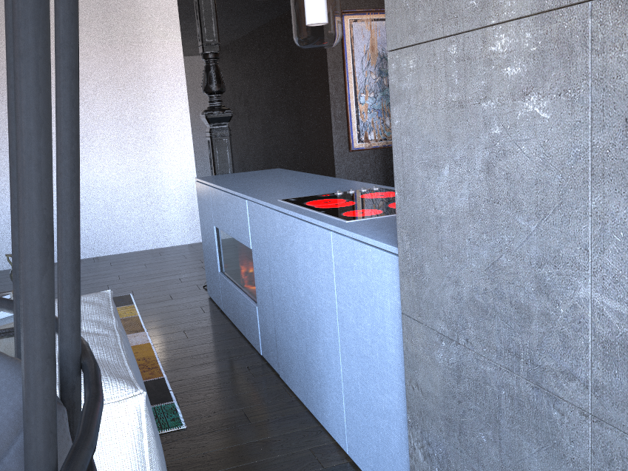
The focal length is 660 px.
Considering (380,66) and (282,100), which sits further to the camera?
(282,100)

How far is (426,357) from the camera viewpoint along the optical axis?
5.40 ft

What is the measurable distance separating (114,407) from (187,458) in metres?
1.10

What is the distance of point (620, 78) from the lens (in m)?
0.97

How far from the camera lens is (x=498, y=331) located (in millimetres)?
1340

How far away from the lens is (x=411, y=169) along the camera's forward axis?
1.59 m

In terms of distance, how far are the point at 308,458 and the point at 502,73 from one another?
1.61m

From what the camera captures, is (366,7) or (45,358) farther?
(366,7)

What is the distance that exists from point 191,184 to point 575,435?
5.73 m

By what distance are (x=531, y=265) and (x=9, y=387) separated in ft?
3.47

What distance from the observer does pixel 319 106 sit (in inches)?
287

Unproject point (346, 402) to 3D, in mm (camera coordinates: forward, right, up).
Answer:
(2261, 111, -575)

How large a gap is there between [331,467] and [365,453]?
0.60 feet

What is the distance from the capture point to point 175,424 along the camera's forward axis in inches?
105

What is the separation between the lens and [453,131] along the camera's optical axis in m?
1.39

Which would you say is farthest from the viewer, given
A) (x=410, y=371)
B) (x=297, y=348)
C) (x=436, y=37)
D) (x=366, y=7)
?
(x=366, y=7)

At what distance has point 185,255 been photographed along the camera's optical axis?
608cm

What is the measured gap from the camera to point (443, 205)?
147 cm

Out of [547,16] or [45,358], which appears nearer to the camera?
[45,358]

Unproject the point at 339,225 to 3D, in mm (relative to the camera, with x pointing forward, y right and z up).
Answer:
(2143, 84, 31)

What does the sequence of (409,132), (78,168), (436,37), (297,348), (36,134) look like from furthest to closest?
1. (297,348)
2. (409,132)
3. (436,37)
4. (78,168)
5. (36,134)

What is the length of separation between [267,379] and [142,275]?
265 cm

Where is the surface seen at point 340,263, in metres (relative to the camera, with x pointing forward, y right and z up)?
(2.14, 0.09, -0.09)
